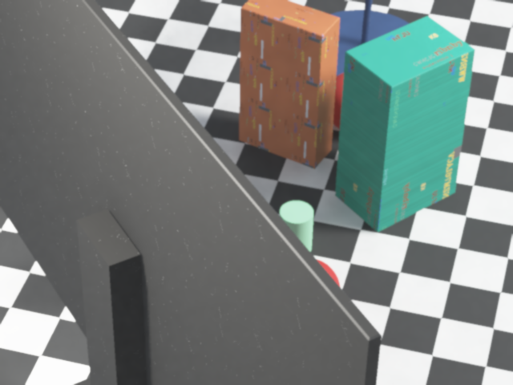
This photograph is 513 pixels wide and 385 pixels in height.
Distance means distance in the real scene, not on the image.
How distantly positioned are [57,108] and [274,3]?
16.41 inches

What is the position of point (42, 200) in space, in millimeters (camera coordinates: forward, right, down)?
(1256, -181, 7)

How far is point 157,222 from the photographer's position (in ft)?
3.31

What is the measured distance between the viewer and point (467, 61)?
4.662 feet

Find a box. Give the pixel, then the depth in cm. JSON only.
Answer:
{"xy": [288, 79], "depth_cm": 150.7}

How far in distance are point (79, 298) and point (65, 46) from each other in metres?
0.27

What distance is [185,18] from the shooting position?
1768 mm

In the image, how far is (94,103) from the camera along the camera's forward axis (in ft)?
3.43

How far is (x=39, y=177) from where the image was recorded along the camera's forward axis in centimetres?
124.1

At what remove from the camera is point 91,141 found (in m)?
1.08

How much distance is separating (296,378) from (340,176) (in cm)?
64.8

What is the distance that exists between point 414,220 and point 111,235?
0.51 meters

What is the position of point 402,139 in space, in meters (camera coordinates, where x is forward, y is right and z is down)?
(1.427, 0.141, -0.051)

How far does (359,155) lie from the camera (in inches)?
57.57

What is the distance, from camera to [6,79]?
4.044ft

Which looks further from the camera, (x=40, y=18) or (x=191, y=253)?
(x=40, y=18)

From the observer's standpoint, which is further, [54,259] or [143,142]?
[54,259]

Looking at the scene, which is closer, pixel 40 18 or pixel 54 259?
pixel 40 18
